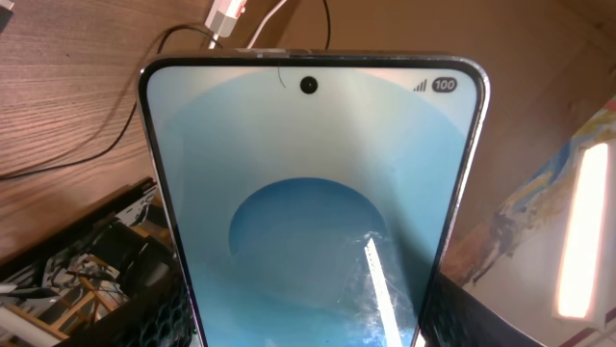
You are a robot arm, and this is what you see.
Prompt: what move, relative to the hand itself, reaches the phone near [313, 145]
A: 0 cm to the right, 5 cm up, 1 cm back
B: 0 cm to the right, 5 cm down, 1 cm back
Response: A

